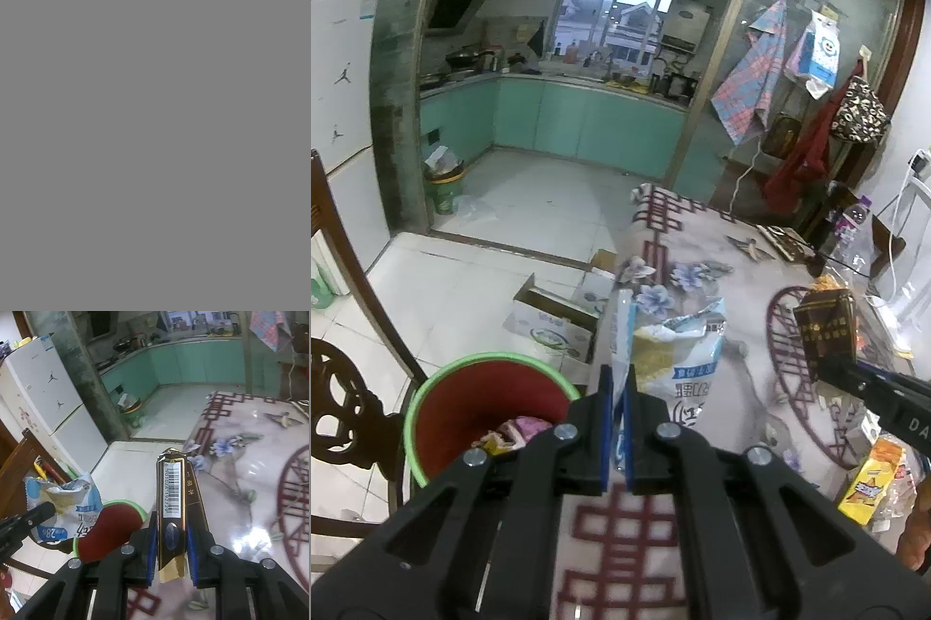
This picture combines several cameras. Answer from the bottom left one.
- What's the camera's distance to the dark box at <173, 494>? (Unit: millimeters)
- 102 mm
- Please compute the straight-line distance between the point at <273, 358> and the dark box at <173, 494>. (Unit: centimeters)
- 114.3 cm
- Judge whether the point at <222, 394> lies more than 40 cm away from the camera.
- Yes
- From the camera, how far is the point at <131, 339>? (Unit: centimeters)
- 210.1 cm
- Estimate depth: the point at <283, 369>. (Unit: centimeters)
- 72.0 cm
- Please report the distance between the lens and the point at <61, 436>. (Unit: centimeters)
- 137.2 cm
